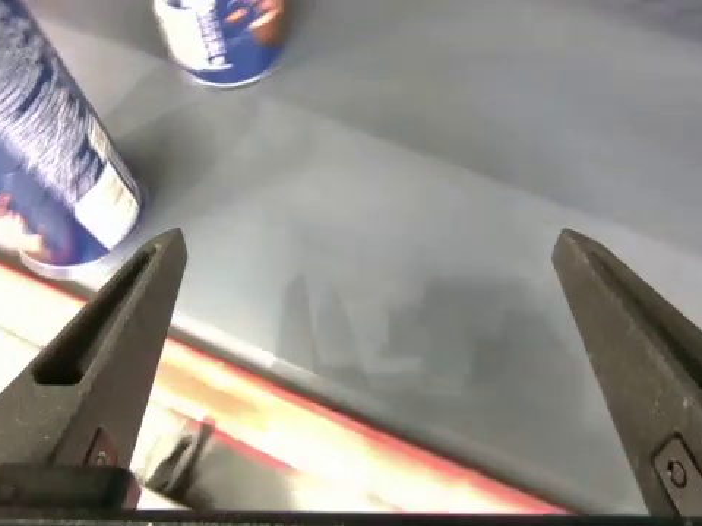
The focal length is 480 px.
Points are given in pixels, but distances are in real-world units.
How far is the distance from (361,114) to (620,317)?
0.22 m

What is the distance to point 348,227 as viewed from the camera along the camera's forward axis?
0.26 metres

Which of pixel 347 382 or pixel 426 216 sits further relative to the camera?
pixel 426 216

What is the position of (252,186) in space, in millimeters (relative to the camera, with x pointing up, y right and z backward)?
(42, -54, -264)

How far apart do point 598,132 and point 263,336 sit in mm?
233

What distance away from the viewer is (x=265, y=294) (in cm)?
23.8

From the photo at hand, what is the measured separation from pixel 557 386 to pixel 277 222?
159 millimetres

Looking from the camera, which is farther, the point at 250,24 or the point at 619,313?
the point at 250,24

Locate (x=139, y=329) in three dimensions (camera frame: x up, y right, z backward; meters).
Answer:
(-0.014, -0.044, -0.100)

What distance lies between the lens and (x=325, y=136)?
28.2 centimetres

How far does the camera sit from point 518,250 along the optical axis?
10.22 inches

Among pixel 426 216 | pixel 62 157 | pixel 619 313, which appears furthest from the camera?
pixel 426 216

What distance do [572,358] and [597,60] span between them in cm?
20.8

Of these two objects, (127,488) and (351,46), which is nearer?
(127,488)

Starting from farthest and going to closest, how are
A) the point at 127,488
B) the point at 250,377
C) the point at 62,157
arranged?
the point at 250,377 > the point at 62,157 > the point at 127,488

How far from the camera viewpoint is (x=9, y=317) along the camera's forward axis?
240mm

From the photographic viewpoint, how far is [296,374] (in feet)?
0.73

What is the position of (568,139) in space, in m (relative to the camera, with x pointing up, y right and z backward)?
(0.074, 0.130, -0.295)

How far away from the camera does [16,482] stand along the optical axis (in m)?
0.06

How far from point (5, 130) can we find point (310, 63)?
0.645 ft

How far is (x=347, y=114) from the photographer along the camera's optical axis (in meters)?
0.29

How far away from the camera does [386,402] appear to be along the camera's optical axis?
221 mm

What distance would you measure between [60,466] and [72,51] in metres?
0.32
